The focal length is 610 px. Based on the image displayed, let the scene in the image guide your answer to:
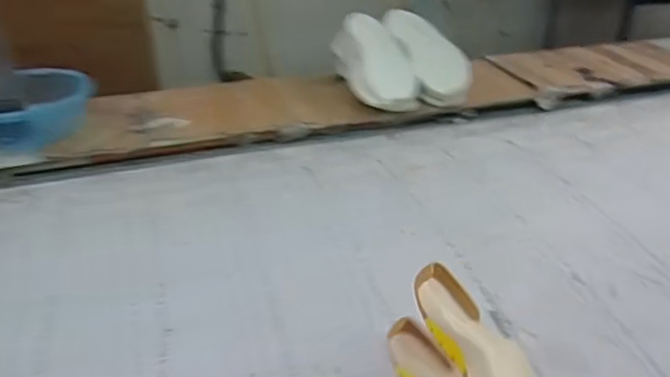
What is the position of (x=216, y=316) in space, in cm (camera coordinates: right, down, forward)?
(-13.6, 14.8, 72.1)

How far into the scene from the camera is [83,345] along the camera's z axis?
2.260 ft

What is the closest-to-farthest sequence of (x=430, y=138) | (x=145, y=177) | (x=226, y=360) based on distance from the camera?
(x=226, y=360) < (x=145, y=177) < (x=430, y=138)

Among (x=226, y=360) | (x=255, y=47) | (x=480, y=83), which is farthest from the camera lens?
(x=255, y=47)

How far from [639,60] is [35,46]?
1677mm

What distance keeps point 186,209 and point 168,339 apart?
0.293m

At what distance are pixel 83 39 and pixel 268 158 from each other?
1159 mm

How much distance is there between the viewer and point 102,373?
65.2cm

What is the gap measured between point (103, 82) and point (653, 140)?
5.290 ft

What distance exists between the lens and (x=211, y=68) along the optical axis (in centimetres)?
248.0

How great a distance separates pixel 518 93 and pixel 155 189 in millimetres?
747

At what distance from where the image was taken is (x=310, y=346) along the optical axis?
0.676 m

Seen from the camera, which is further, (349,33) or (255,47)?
(255,47)

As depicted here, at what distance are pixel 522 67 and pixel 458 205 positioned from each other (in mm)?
588

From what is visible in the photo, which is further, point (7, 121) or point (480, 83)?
point (480, 83)

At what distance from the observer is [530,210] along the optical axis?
900 mm

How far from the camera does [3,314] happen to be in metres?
0.747

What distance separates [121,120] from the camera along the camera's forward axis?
117.5 centimetres

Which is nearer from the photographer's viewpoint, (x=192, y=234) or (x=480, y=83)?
(x=192, y=234)

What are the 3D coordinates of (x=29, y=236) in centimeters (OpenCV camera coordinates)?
(-41.8, 6.5, 87.6)

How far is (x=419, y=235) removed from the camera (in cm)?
87.9

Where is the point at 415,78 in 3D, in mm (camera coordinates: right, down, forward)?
(161, -221, 1221)

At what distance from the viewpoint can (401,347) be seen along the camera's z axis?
55.7 cm
